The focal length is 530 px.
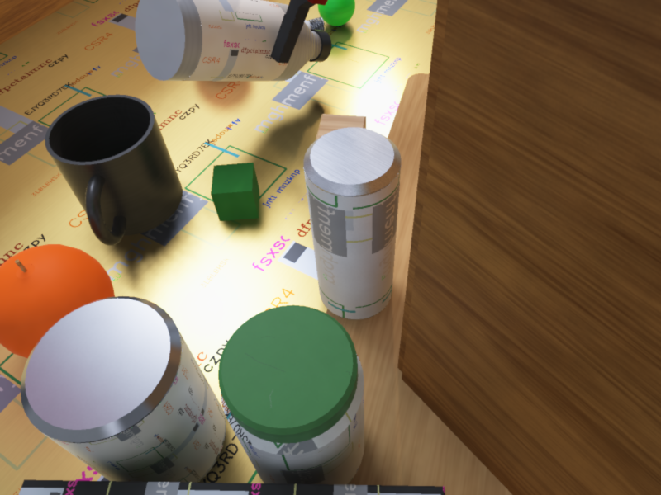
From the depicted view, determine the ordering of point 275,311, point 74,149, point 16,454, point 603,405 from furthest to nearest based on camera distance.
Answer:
point 74,149 > point 16,454 > point 275,311 > point 603,405

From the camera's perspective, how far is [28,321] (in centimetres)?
32.1

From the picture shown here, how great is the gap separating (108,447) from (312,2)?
332 mm

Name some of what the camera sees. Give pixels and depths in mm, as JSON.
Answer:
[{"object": "bottle", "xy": [220, 40], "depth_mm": 404}, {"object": "cube", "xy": [235, 191], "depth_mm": 417}]

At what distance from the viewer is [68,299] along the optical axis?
329 mm

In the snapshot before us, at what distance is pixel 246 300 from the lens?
0.393 m

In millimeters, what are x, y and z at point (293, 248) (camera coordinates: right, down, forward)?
(-29, 1, 421)

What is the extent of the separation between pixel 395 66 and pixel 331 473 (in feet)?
1.413

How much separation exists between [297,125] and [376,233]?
244 millimetres

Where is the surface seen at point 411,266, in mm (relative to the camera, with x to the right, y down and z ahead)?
(39, 9, 261)

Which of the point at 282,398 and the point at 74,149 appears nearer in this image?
the point at 282,398

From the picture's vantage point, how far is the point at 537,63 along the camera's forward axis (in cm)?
13.7

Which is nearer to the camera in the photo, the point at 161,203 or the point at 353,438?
the point at 353,438

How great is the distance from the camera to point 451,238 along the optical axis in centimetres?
21.2

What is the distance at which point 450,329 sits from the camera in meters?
0.255

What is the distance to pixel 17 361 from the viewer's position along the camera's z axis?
372 millimetres

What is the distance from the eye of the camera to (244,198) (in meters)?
0.423

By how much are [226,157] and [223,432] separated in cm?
25.8
